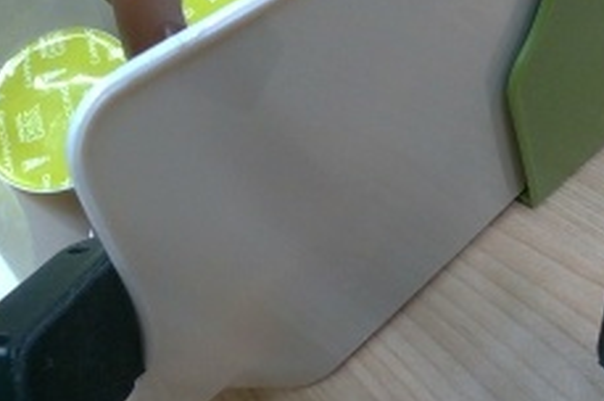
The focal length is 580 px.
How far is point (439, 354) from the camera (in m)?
0.162
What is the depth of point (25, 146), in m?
0.165
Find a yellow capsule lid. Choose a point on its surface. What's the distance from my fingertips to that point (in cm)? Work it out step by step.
Where the fingertips would meet: at (361, 270), depth ≈ 11.2 cm
Yellow capsule lid: at (46, 77), depth ≈ 17.1 cm
Ahead = object depth - fingertip depth = 17.1 - 11.2 = 5.9 cm
Right of the fingertips ≈ -9.0 cm
Down from the fingertips ≈ -5.4 cm
Straight-line distance = √(ahead² + right² + down²) = √(5.9² + (-9.0)² + (-5.4)²) = 12.0 cm
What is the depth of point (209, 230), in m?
0.083
